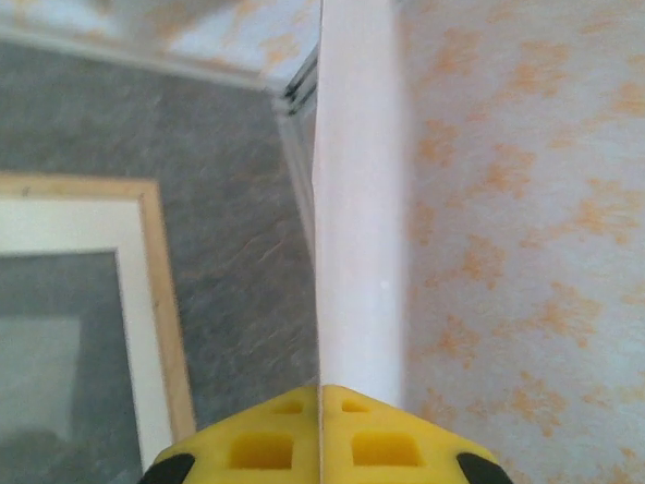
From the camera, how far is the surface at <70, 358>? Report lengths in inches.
13.5 in

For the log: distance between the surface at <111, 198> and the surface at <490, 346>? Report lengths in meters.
0.404 m

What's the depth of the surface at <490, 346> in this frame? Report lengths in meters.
0.434 m

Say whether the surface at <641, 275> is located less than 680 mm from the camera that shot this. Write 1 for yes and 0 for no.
1

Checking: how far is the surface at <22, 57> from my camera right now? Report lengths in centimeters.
41.5 cm

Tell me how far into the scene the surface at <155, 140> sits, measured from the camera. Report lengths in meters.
0.462 m

